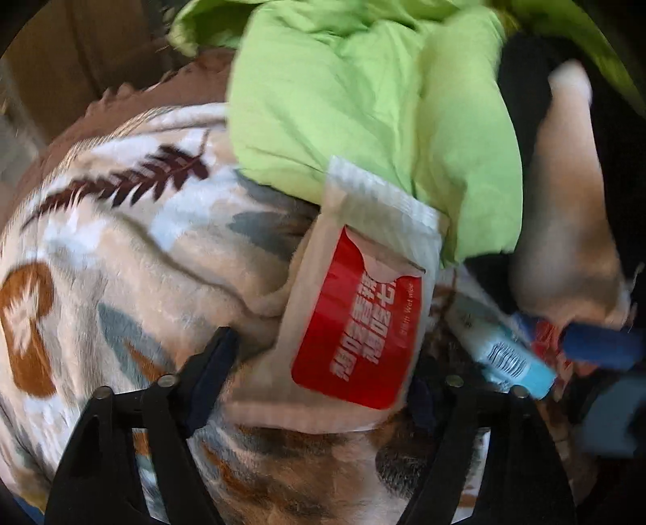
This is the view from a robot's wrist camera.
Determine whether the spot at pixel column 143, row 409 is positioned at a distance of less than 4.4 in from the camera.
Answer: yes
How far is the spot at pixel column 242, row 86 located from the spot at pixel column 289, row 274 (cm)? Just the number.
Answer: 14
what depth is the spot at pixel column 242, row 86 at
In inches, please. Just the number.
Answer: 5
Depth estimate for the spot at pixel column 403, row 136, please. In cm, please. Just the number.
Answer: 15
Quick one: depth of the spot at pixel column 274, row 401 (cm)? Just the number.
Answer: 8
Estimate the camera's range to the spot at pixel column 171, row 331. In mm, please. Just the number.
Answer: 111
